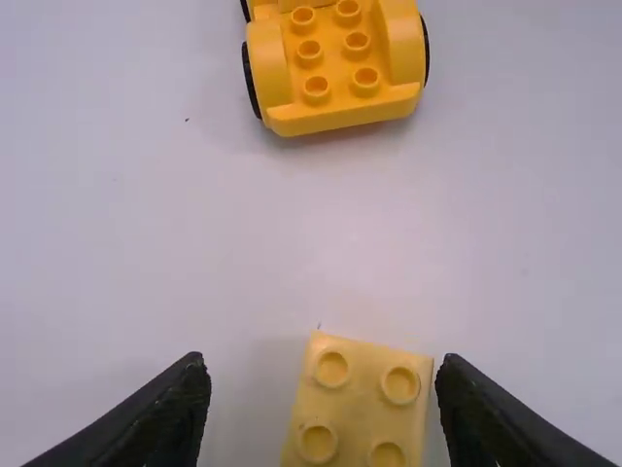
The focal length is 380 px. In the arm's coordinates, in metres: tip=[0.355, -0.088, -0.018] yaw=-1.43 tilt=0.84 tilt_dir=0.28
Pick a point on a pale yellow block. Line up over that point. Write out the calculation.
Pale yellow block: at (363, 416)
Where the gripper would land: (321, 375)
Error right in the picture ≈ 0.010 m
Error up in the picture ≈ -0.009 m
Picture right, in the arm's axes = (cos(yaw), sin(yaw)) = (cos(-1.43), sin(-1.43)) = (0.140, -0.990)
Picture up, in the arm's axes = (-sin(yaw), cos(yaw)) = (0.990, 0.140)
Move = error right × picture right + error up × picture up = 0.010 × (0.140, -0.990) + (-0.009) × (0.990, 0.140) = (-0.008, -0.011) m
Target = tip + move = (0.355, -0.088) + (-0.008, -0.011) = (0.347, -0.099) m
Length of the move = √((-0.008)² + (-0.011)²) = 0.014 m
Already lined up (within 0.02 m)? 0.014 < 0.02, so yes
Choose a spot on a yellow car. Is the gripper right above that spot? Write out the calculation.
Yellow car: at (346, 114)
Where the gripper would land: (321, 375)
Error right in the picture ≈ 0.008 m
Error up in the picture ≈ 0.079 m
Picture right, in the arm's axes = (cos(yaw), sin(yaw)) = (cos(-1.43), sin(-1.43)) = (0.140, -0.990)
Picture up, in the arm's axes = (-sin(yaw), cos(yaw)) = (0.990, 0.140)
Move = error right × picture right + error up × picture up = 0.008 × (0.140, -0.990) + 0.079 × (0.990, 0.140) = (0.079, 0.003) m
Target = tip + move = (0.355, -0.088) + (0.079, 0.003) = (0.434, -0.085) m
Length of the move = √(0.079² + 0.003²) = 0.079 m
Lined up (within 0.02 m)? 0.079 ≥ 0.02, so no
